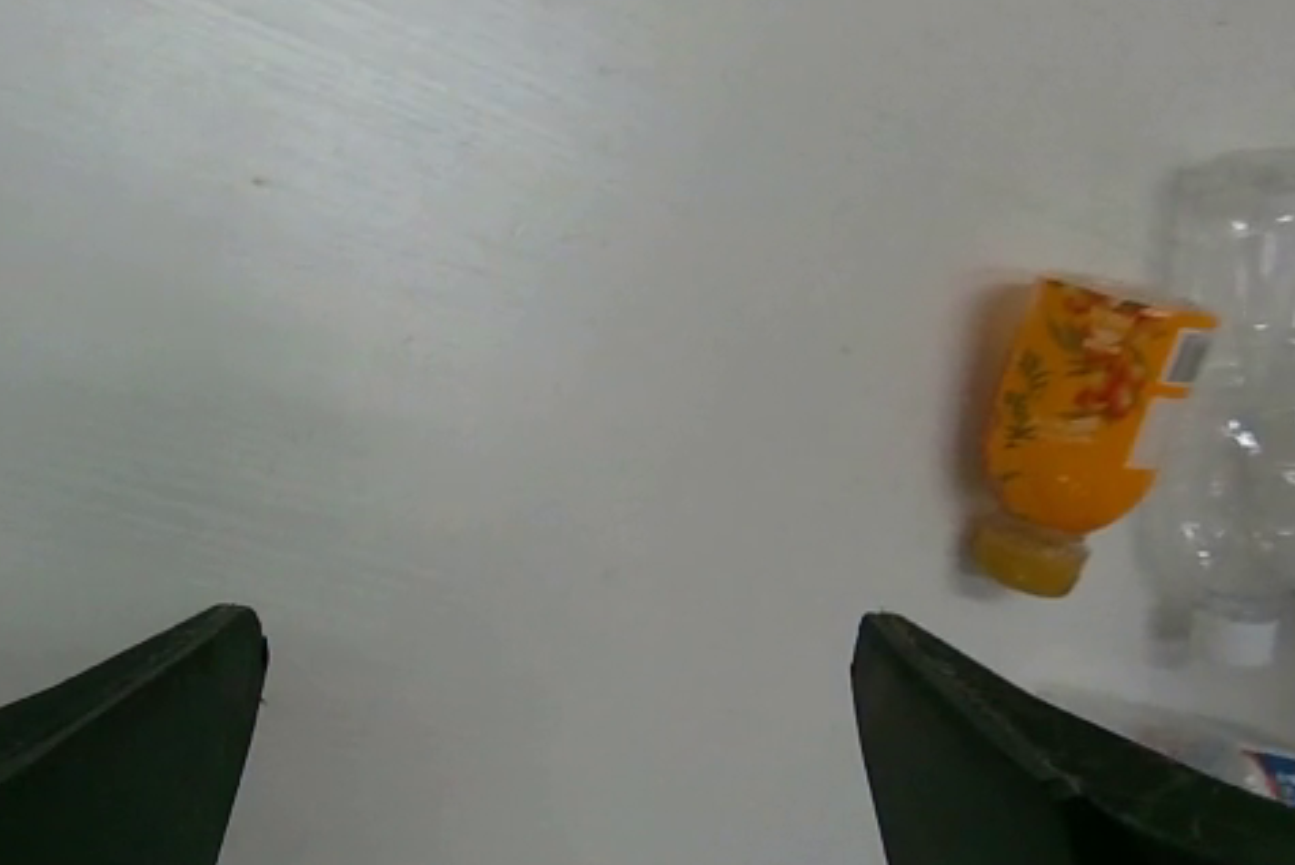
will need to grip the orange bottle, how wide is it 5.9 cm
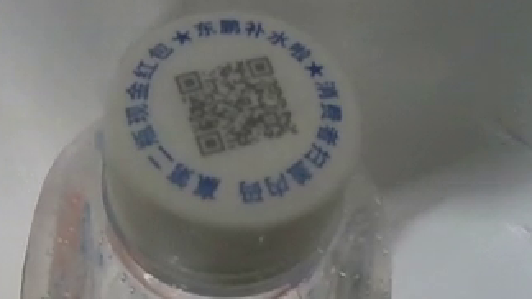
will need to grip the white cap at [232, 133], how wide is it 3.0 cm
